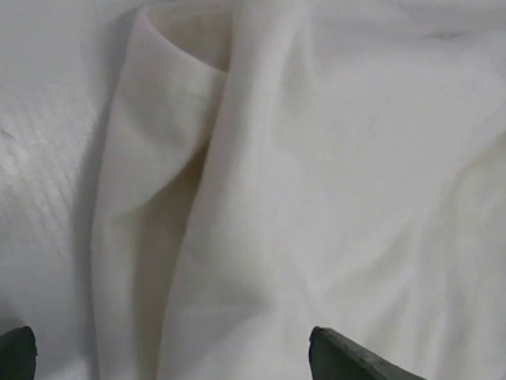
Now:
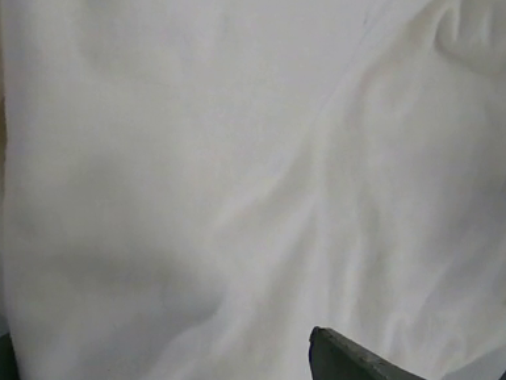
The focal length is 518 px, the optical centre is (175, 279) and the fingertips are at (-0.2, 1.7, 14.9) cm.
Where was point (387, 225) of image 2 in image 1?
[470, 303]
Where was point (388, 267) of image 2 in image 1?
[468, 341]
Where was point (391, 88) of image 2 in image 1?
[482, 185]
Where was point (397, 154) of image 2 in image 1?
[484, 241]
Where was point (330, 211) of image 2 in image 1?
[422, 282]
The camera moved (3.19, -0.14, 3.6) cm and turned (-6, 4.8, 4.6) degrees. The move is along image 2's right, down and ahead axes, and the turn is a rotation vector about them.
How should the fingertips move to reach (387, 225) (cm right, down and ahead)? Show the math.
In image 1: (470, 303)
Lens distortion: too large to triangulate
Estimated depth ~ 22.2 cm
Right of the camera = (x - centre x) * depth / focal length = (387 - 175) * 22.2 / 518 = 9.1 cm
Down from the camera = (y - centre y) * depth / focal length = (225 - 279) * 22.2 / 518 = -2.3 cm
From the fingertips = (right, down, depth) - fingertips = (9.1, -2.3, 22.2) - (-0.2, 1.7, 14.9) = (9.3, -4.0, 7.3) cm
Between the fingers? no
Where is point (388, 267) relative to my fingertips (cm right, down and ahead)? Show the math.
In image 1: (468, 341)
Lens distortion: too large to triangulate
Estimated depth ~ 22.8 cm
Right of the camera = (x - centre x) * depth / focal length = (388 - 175) * 22.8 / 518 = 9.4 cm
Down from the camera = (y - centre y) * depth / focal length = (267 - 279) * 22.8 / 518 = -0.5 cm
From the fingertips = (right, down, depth) - fingertips = (9.4, -0.5, 22.8) - (-0.2, 1.7, 14.9) = (9.6, -2.2, 7.9) cm
Between the fingers? no
